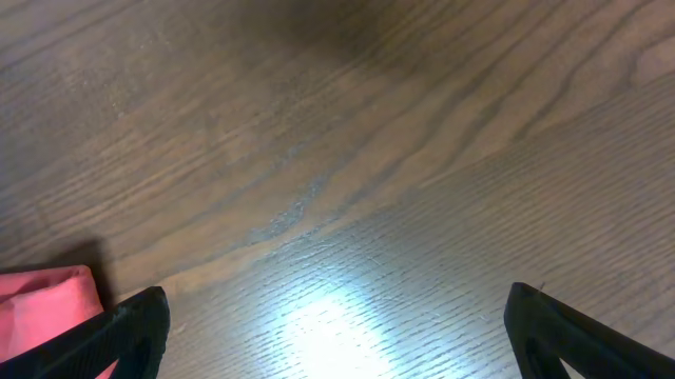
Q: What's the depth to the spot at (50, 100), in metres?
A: roughly 0.230 m
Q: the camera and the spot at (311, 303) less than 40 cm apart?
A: yes
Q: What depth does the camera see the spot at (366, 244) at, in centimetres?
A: roughly 22.9 cm
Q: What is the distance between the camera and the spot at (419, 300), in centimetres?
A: roughly 23.1 cm
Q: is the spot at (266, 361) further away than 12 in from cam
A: no
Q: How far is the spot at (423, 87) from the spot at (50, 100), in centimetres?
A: roughly 25.0 cm
